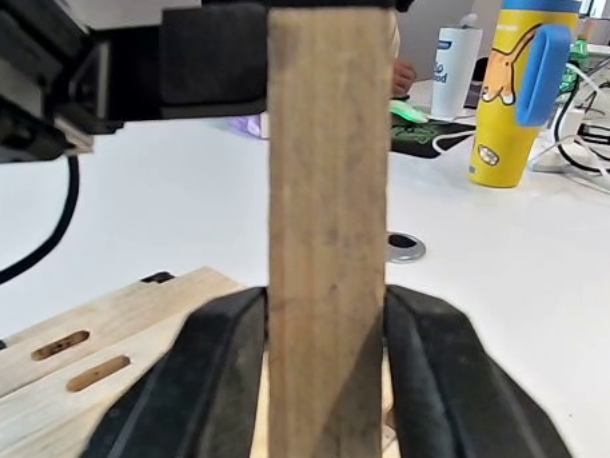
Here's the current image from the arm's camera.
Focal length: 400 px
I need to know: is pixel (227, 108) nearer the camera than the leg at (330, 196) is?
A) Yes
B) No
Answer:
B
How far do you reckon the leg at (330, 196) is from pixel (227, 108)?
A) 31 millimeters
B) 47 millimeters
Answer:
B
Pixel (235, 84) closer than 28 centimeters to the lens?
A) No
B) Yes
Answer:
B
